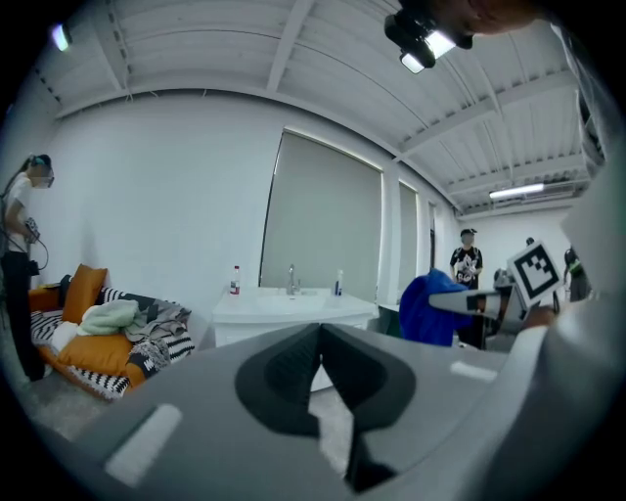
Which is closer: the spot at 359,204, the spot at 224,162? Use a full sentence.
Looking at the spot at 359,204 and the spot at 224,162, what sits nearer the lens is the spot at 224,162.
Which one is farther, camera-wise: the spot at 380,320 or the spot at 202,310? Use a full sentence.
Between the spot at 380,320 and the spot at 202,310, the greater distance from the camera belongs to the spot at 380,320.
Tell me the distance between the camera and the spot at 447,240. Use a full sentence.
The distance between the lens and the spot at 447,240 is 267.7 cm.
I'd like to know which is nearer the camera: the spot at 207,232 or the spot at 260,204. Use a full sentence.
Between the spot at 207,232 and the spot at 260,204, the one more in the foreground is the spot at 207,232.
